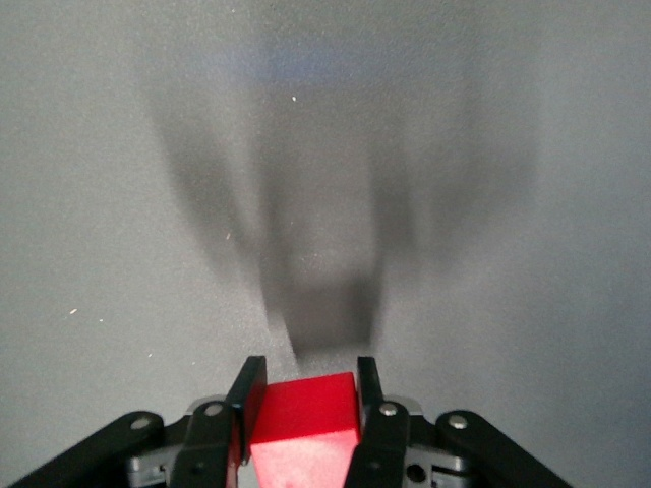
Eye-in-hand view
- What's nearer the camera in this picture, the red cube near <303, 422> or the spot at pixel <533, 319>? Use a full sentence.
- Checking the red cube near <303, 422> against the spot at pixel <533, 319>, the one with less depth is the red cube near <303, 422>.
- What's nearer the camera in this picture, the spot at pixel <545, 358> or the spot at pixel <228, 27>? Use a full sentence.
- Checking the spot at pixel <545, 358> against the spot at pixel <228, 27>, the one with less depth is the spot at pixel <228, 27>.
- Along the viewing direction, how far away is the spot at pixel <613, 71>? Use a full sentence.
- The distance between the camera and the spot at pixel <613, 71> comes out to 0.143m.
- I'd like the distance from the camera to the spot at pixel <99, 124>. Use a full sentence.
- The camera sees the spot at pixel <99, 124> at a depth of 0.146m.
